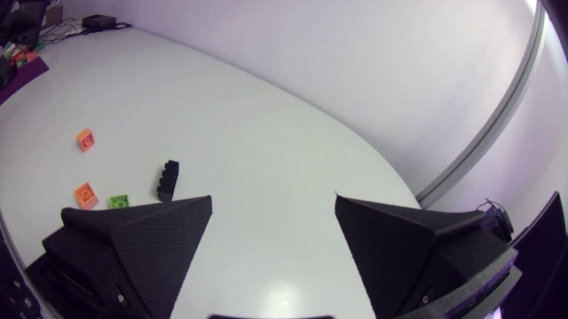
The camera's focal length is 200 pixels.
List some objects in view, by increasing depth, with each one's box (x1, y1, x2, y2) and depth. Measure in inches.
- green toy brick: [109, 195, 129, 208]; 8.6 in
- black toy brick: [157, 160, 179, 202]; 10.3 in

